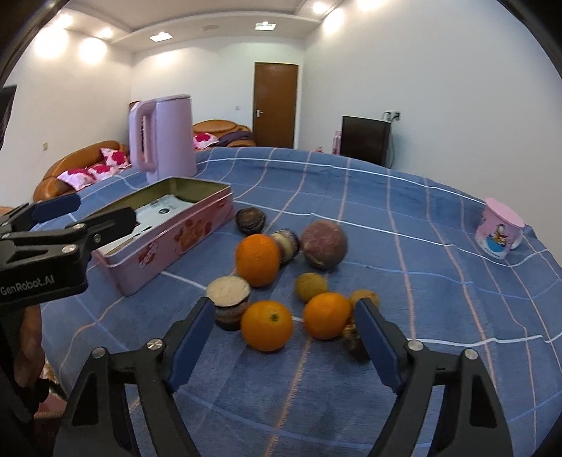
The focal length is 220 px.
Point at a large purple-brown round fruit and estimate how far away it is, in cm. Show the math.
Location: (322, 240)
Endpoints: (307, 226), (340, 262)
Span in the image = sqrt((340 - 307)^2 + (262 - 226)^2) = 49 px
True span: about 4.7 cm
Depth = focal length * true span / span in the image = 220 * 4.7 / 49 = 21.1 cm
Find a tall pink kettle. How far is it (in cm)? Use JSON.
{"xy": [167, 154], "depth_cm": 41.5}
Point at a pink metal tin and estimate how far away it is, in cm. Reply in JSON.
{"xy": [153, 251], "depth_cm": 18.9}
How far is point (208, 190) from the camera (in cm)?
31.9
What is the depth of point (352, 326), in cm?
13.2
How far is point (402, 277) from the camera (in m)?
0.211
